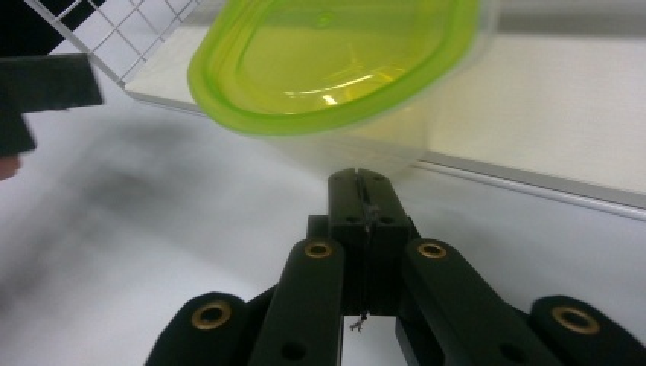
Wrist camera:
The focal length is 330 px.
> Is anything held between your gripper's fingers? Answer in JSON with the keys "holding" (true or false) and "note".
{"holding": false, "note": "The fingers are closed together with no object visible between them."}
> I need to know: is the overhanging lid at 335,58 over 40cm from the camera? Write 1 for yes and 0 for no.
0
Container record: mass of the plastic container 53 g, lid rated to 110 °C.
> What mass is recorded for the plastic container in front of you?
53 g
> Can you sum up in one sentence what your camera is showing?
A closed black gripper points toward a clear plastic container with a green lid, on a pale surface next to a white panel, with part of a white wire rack at the top left.
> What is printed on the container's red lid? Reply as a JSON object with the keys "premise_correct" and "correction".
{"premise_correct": false, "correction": "The lid is yellow-green, not red, and no printing can be made out on it."}
